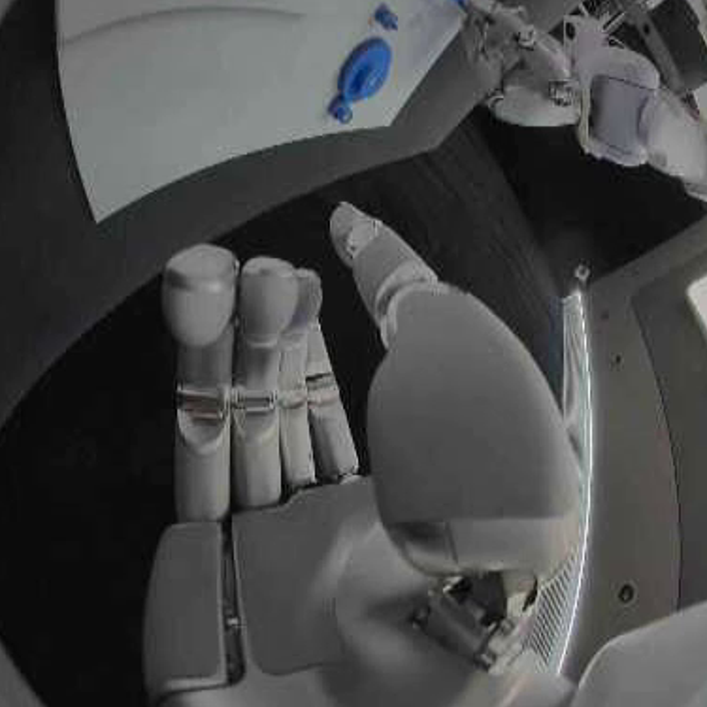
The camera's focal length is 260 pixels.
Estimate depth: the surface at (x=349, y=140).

around 32.7 cm

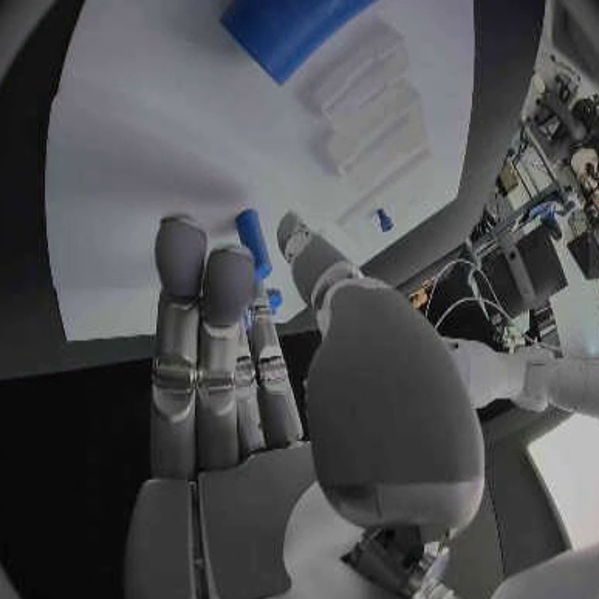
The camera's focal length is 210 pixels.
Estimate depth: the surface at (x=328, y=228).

around 21.6 cm

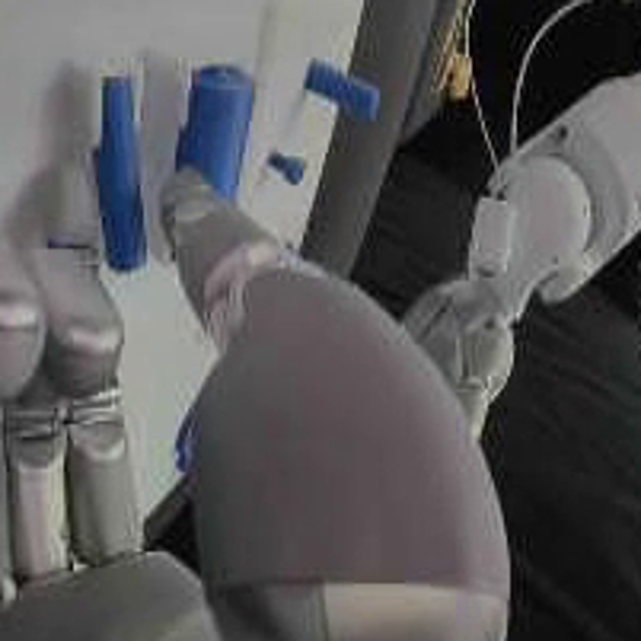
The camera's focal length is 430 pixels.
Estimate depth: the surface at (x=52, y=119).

around 10.2 cm

